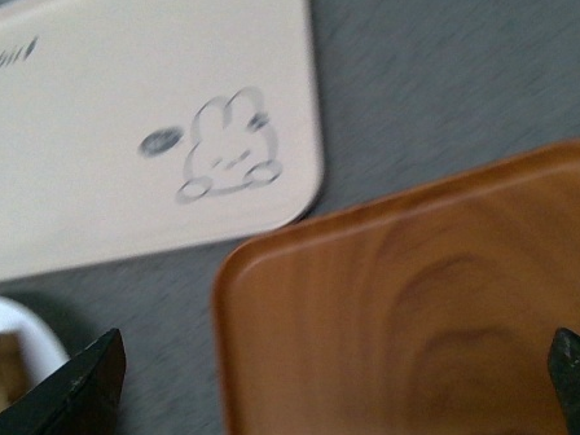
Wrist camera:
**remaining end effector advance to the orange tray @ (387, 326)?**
4.6 inches

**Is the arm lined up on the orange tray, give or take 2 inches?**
No

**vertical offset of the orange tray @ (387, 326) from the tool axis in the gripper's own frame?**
3.8 inches down

